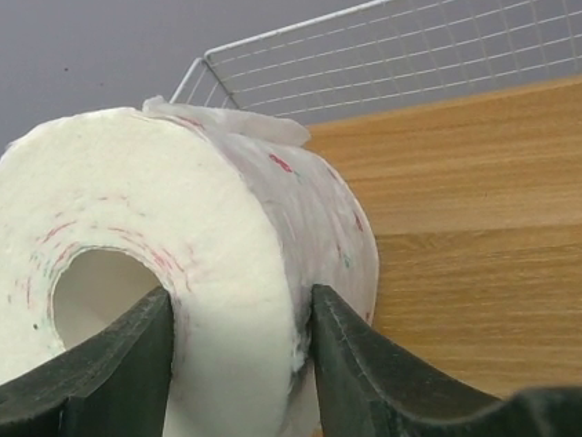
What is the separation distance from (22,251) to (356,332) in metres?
0.096

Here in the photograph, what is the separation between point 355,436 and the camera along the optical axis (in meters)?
0.076

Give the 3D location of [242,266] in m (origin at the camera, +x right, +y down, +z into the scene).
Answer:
(-0.012, 0.011, 0.128)

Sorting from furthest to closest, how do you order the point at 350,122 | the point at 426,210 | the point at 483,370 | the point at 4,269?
the point at 350,122
the point at 426,210
the point at 483,370
the point at 4,269

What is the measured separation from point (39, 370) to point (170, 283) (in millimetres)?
49

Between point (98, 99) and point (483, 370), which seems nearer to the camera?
point (483, 370)

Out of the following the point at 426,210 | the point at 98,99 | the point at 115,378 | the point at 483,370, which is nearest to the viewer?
the point at 115,378

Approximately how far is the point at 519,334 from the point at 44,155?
178 millimetres

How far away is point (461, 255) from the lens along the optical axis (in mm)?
245

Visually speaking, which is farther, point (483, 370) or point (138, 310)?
point (483, 370)

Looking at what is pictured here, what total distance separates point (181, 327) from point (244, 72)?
27.4 cm

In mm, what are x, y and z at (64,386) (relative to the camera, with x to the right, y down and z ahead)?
(-34, 25, 79)

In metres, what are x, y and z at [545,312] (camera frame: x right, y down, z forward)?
(0.097, 0.036, 0.211)

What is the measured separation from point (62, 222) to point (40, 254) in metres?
0.012

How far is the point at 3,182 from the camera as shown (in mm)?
142

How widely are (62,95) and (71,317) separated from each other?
15.01 inches

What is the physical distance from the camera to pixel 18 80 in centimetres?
46.5

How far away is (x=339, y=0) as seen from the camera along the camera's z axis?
42.4 cm

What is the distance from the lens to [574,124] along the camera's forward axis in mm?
263

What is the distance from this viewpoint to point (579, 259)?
21.8cm

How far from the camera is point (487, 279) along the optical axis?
0.231 metres

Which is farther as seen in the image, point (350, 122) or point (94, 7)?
point (94, 7)

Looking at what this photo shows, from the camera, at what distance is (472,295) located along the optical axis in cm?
23.0
